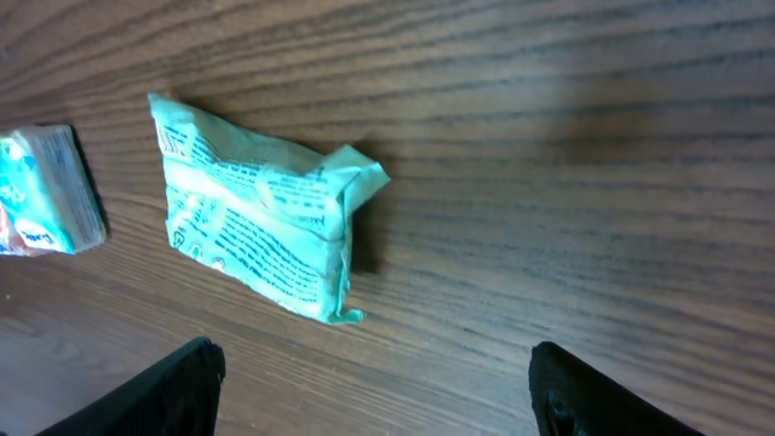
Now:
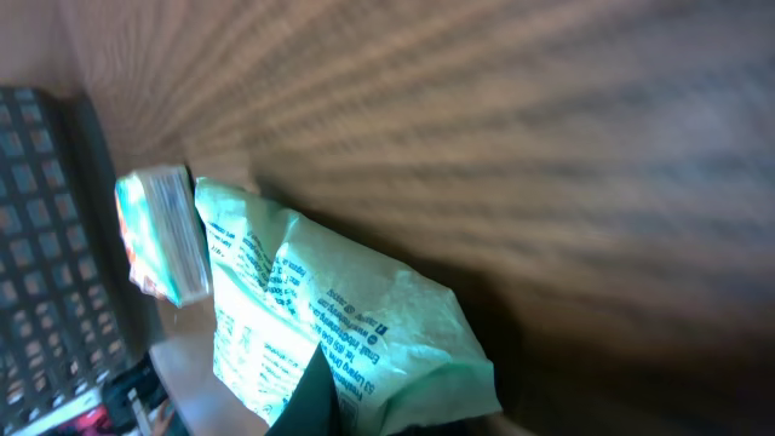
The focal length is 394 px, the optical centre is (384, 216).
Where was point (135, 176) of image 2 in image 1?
[18, 134]
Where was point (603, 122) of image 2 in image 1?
[395, 102]
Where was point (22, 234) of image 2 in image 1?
out of view
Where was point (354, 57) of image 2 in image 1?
[271, 59]
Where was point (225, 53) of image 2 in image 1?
[143, 36]
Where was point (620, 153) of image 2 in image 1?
[401, 114]
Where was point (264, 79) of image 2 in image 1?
[189, 61]
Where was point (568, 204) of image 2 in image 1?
[384, 136]
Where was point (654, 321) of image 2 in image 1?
[416, 180]
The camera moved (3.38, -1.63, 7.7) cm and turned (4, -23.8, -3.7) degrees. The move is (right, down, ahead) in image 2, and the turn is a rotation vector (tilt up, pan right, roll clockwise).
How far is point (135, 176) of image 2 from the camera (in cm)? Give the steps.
Same point in image 1: (18, 134)
Lens distortion: small
With the camera's turn undone = (18, 134) rotated by (-4, 23.8, 3.7) degrees = (253, 164)
Disparity in x = 253 − 135 = 118 px
Pixels from centre = 253 − 384 = -131 px
Depth = (focal length × move right − pixels from centre × move ahead) / disparity = (394 × 3.38 − (-131) × 7.7) / 118 = (1331.72 − (-1008.7)) / 118 = 2340.42 / 118 = 19.8 cm
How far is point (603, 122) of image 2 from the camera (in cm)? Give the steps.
Same point in image 1: (395, 102)
Lens distortion: small
With the camera's turn undone = (395, 102) rotated by (-4, 23.8, 3.7) degrees = (577, 128)
Disparity in x = 577 − 603 = -26 px
Pixels from centre = 577 − 384 = 193 px
Depth = (focal length × move right − pixels from centre × move ahead) / disparity = (394 × 3.38 − 193 × 7.7) / (-26) = (1331.72 − 1486.1) / (-26) = -154.38 / (-26) = 5.9 cm
